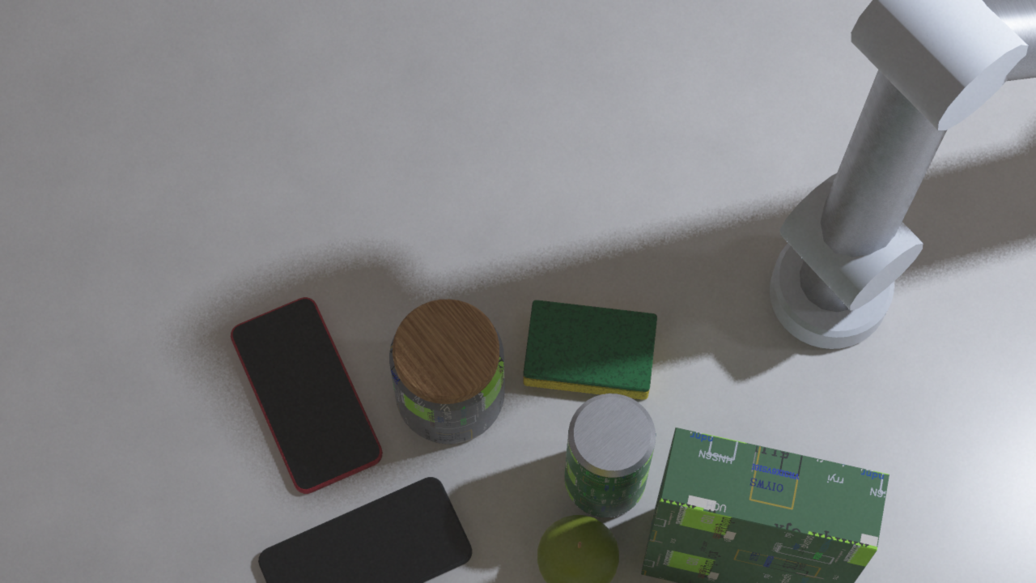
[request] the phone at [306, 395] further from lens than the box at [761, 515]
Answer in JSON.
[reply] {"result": true}
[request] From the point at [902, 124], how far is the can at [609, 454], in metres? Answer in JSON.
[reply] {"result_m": 0.34}
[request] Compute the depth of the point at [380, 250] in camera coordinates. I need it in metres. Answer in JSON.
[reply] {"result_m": 1.63}
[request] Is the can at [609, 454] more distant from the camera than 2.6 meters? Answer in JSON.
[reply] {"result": false}
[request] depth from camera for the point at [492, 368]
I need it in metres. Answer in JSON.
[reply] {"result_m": 1.48}
